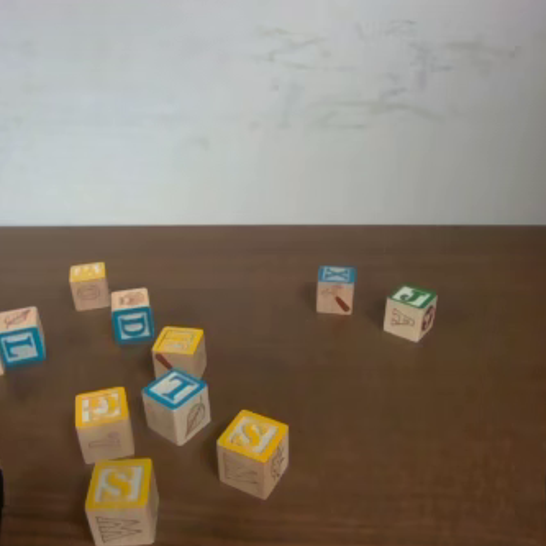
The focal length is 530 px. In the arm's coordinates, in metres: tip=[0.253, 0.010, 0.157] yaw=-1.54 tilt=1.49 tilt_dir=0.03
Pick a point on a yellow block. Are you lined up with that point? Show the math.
Yellow block: pixel (254, 435)
Where the gripper would land if lowered vertically: below the image
Offset right in the image: about -0.002 m
Offset up in the image: about 0.150 m
Image right, in the arm's axes = (cos(yaw), sin(yaw)) = (cos(-1.54), sin(-1.54)) = (0.031, -1.000)
Image up, in the arm's axes = (-sin(yaw), cos(yaw)) = (1.000, 0.031)
Move = offset right * image right + offset up * image up = -0.002 * (0.031, -1.000) + 0.150 * (1.000, 0.031) = (0.150, 0.007) m
Target = tip + move = (0.253, 0.010) + (0.150, 0.007) = (0.403, 0.017) m
Distance to move = sqrt(0.150^2 + 0.007^2) = 0.150 m
Lined up (within 0.02 m)? 0.150 >= 0.02, so no
